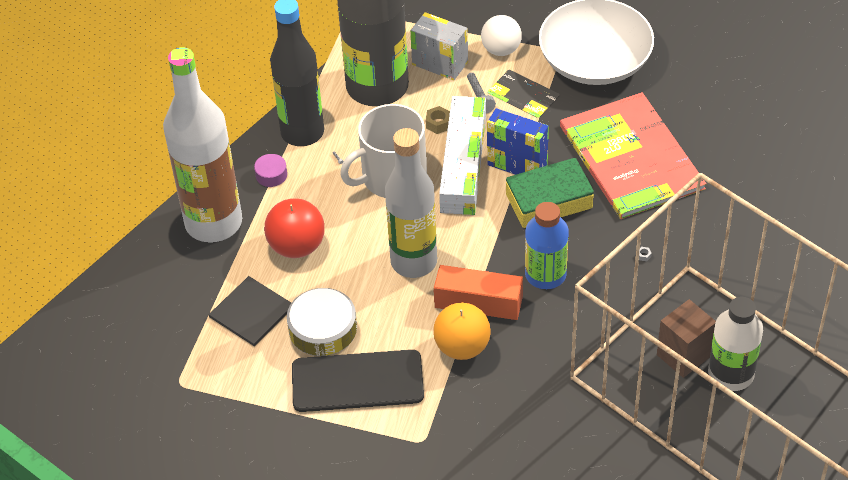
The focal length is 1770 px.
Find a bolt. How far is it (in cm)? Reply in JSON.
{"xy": [480, 92], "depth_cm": 241.8}
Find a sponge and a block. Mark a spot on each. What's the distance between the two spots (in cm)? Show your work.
Sponge: pixel (550, 187), depth ≈ 228.7 cm
Block: pixel (479, 291), depth ≈ 217.4 cm
Gap in the image plane ≈ 16.2 cm
Depth gap = 228.7 - 217.4 = 11.3 cm
Distance = sqrt(gap in the image plane^2 + depth gap^2) = sqrt(16.2^2 + 11.3^2) = 19.8 cm
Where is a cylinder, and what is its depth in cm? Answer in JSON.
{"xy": [270, 170], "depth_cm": 234.1}
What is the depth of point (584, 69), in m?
2.461
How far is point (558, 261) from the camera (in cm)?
218.9
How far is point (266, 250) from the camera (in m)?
2.282
